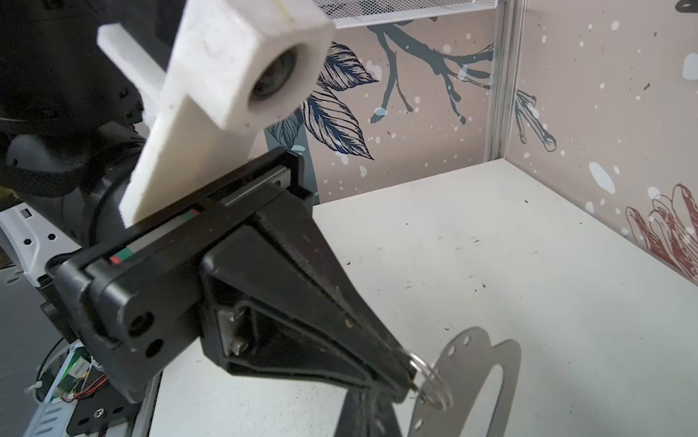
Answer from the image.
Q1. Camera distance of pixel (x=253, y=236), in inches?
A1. Approx. 4.9 inches

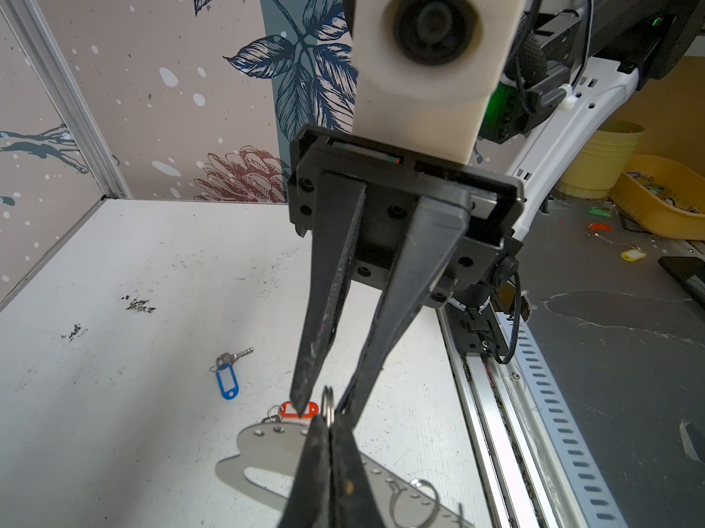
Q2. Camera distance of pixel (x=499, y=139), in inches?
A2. Approx. 8.1 inches

